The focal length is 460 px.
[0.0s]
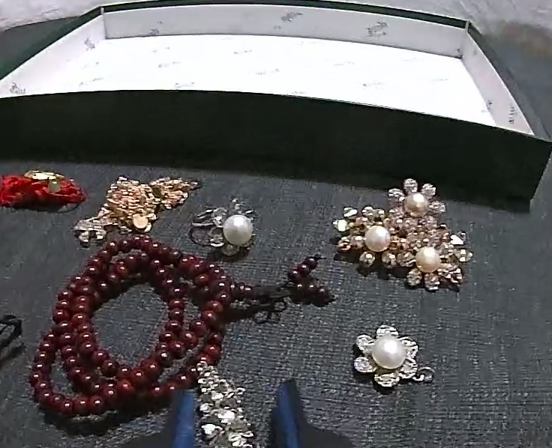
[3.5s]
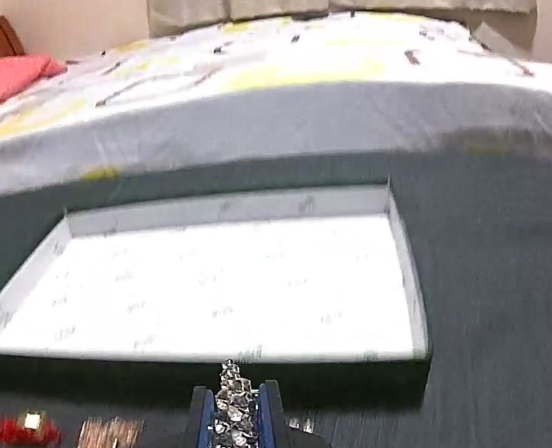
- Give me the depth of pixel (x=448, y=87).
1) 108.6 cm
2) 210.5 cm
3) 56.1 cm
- 3
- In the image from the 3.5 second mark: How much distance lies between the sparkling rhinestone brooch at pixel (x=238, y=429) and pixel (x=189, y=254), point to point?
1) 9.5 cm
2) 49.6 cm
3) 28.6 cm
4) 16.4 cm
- 3
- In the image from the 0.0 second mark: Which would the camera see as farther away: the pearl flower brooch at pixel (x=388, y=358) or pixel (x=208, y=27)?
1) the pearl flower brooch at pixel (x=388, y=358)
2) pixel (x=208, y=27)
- 2
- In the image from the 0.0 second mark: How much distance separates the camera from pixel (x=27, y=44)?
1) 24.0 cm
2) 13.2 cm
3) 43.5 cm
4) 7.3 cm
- 3
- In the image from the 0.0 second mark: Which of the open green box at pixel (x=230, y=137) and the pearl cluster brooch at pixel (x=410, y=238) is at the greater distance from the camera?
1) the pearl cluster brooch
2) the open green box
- 2
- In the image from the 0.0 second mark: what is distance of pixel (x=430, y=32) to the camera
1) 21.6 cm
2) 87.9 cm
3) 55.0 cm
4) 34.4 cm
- 4
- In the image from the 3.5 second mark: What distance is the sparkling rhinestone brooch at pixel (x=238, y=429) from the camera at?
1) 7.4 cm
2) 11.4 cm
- 2
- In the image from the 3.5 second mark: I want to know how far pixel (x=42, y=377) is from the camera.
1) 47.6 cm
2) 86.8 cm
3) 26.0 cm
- 3
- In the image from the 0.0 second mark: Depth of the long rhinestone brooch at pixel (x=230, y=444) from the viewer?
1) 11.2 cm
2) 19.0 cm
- 1
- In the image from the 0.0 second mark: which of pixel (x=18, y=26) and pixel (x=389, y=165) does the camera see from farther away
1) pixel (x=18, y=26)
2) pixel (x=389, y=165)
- 1
